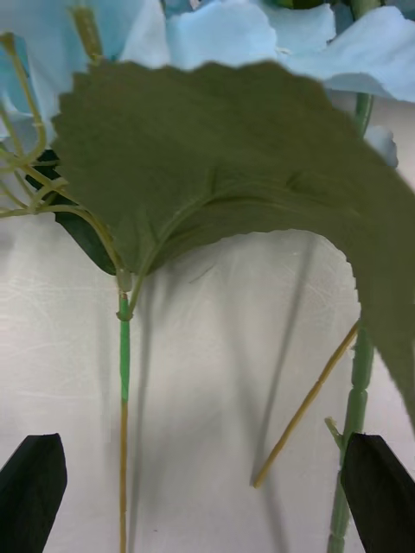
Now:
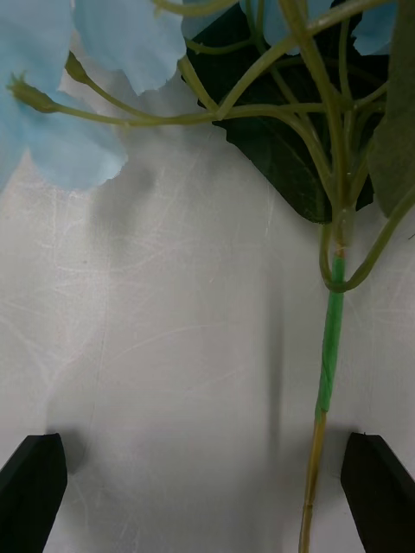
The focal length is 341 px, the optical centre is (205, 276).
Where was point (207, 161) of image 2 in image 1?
[51, 229]
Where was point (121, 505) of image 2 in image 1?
out of view
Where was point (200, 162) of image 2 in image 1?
[46, 230]
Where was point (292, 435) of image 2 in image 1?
[120, 421]
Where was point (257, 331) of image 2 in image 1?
[91, 347]
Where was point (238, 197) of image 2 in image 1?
[74, 254]
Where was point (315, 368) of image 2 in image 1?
[134, 372]
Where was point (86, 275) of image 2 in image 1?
out of view
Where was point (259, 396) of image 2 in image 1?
[95, 393]
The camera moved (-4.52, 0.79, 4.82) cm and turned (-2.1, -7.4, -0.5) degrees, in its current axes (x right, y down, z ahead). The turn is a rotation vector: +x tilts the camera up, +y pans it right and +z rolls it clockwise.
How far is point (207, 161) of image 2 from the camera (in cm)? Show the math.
Same point in image 1: (51, 229)
Lens distortion: small
With the camera's turn undone = (51, 229) rotated by (2.1, 7.4, 0.5) degrees = (101, 218)
Shift in x = 101 - 207 = -106 px
Pixels from centre = 101 - 205 = -104 px
Depth = (focal length * move right - pixels from centre * move ahead) / shift = (341 * (-4.52) - (-104) * 4.82) / (-106) = (-1541.32 - (-501.28)) / (-106) = -1040.04 / (-106) = 9.8 cm
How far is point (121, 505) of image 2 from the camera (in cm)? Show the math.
Same point in image 1: out of view, so can't triangulate
Estimated depth ~ 10.7 cm
